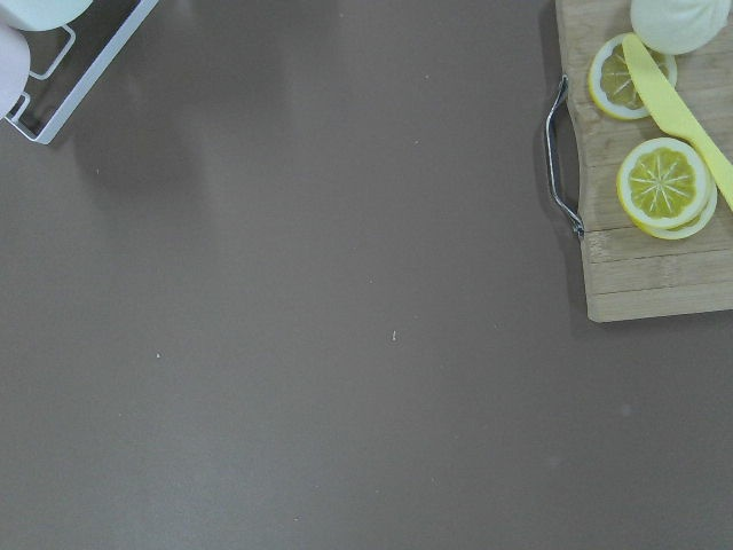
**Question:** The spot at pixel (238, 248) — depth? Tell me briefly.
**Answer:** It's roughly 40.6 cm from the lens.

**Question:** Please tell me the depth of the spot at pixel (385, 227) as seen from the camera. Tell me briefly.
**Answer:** Depth: 39.6 cm.

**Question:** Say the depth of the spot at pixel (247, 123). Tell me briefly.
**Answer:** Approximately 40.2 cm.

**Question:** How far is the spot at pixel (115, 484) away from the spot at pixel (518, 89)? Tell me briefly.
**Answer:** About 43.2 cm, straight-line.

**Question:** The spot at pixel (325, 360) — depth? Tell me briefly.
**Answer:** Maybe 40.4 cm.

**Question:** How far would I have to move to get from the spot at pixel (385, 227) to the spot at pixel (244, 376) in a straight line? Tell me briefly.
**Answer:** Looks like 15.7 cm.

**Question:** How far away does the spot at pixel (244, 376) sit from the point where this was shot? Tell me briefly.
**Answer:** The spot at pixel (244, 376) sits about 41.0 cm away.

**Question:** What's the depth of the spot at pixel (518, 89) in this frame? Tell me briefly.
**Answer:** 38.3 cm.

